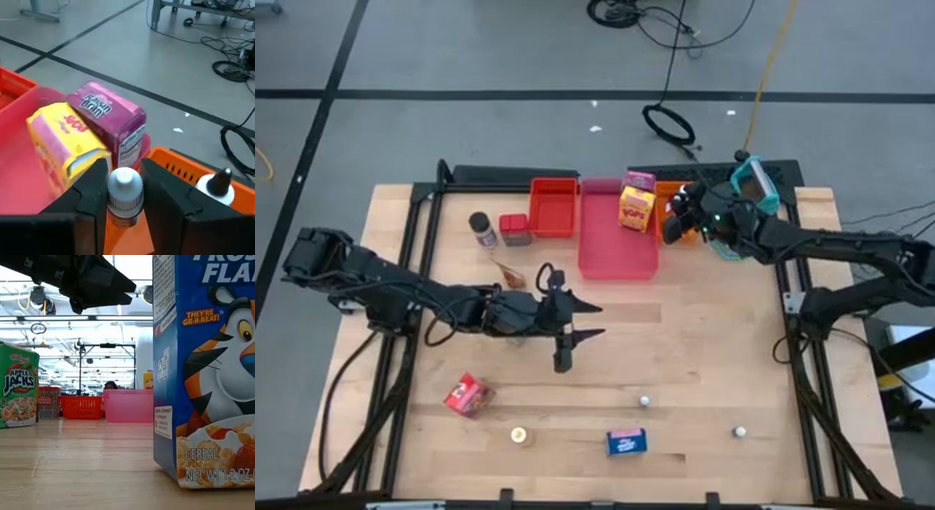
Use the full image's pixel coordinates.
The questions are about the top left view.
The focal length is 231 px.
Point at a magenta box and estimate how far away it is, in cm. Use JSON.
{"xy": [109, 116], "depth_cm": 19.7}
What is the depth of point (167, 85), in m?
1.840
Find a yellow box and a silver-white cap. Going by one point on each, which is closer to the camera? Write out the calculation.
Yellow box: at (62, 141), depth ≈ 17.4 cm
Silver-white cap: at (124, 191), depth ≈ 9.1 cm
Depths: 9.1 < 17.4
Closer to the camera: silver-white cap
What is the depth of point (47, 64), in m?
2.116
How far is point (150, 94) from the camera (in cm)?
176.8
